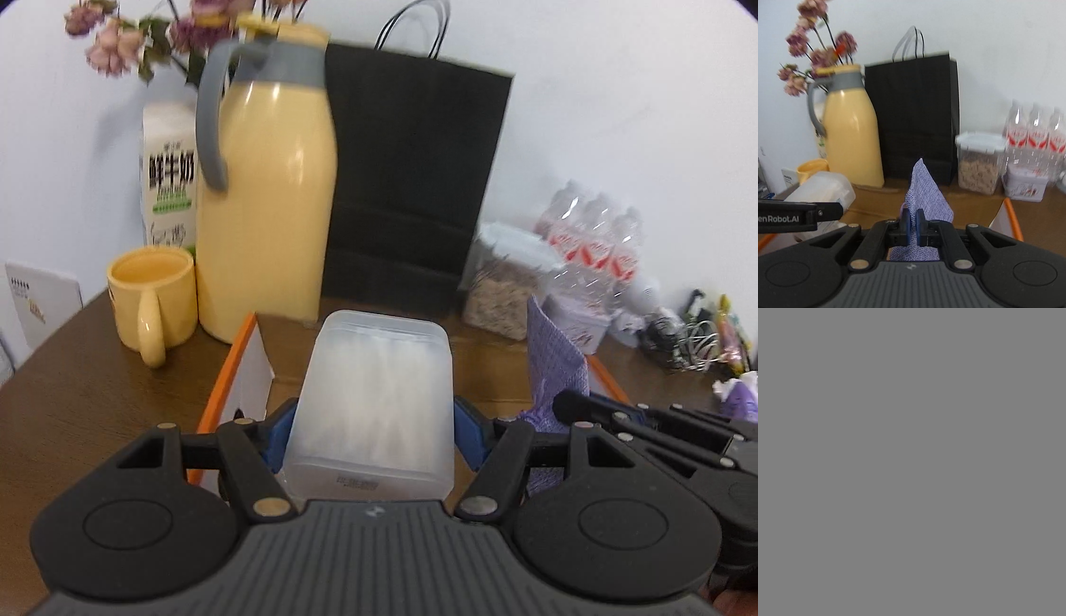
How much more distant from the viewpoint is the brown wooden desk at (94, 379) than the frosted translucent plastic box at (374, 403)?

124 millimetres.

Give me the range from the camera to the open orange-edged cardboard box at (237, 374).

219 millimetres.

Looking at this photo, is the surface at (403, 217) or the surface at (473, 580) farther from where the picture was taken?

The surface at (403, 217).

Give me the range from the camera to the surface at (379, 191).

404 millimetres.

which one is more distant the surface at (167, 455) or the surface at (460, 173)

The surface at (460, 173).

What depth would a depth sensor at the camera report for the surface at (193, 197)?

374 millimetres.

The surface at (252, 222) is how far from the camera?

280 millimetres.

